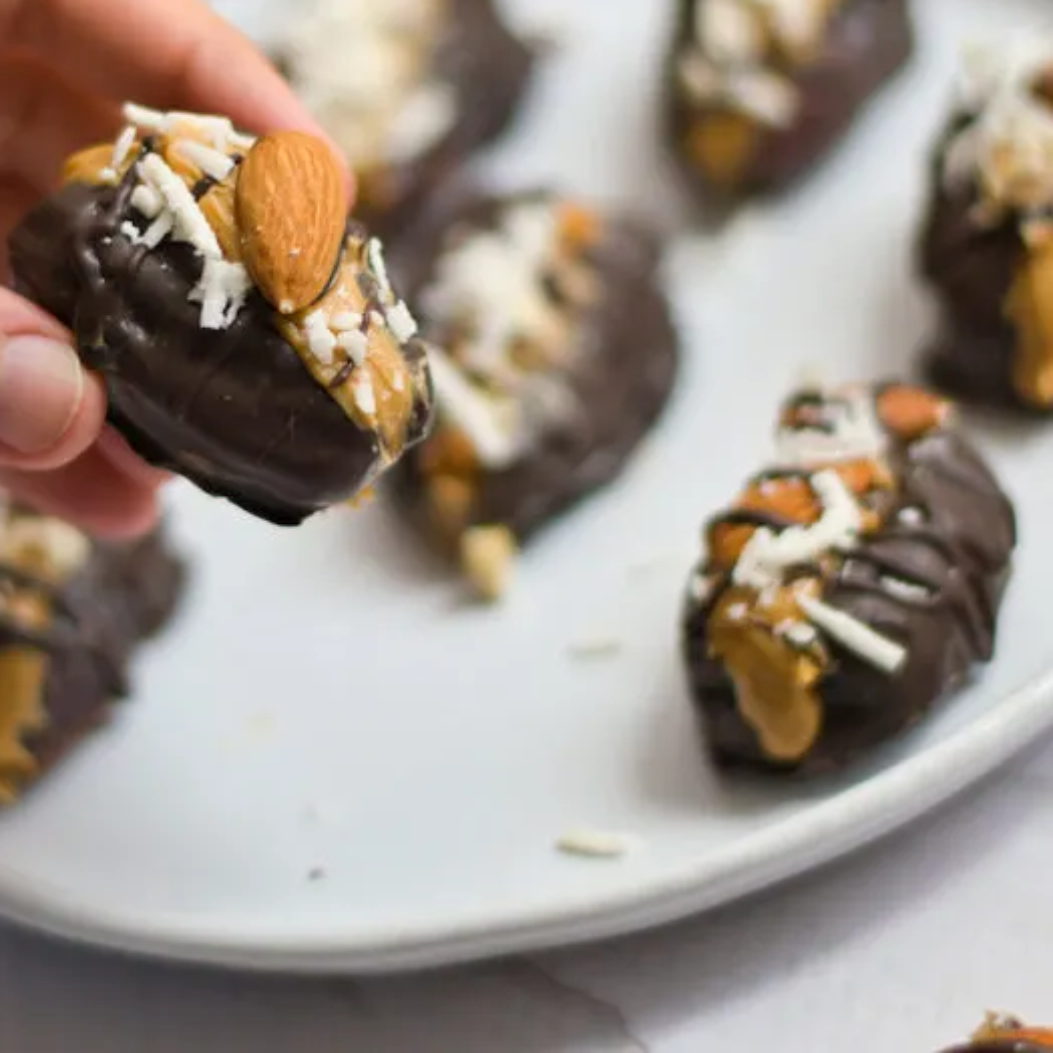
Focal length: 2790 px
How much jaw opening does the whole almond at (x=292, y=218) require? Maybe 0.5 in.
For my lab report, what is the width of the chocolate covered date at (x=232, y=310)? Maybe 1.4 in.
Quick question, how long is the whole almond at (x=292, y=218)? 0.8 in end to end.
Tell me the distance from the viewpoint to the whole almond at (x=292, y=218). Depth: 12.3 in.
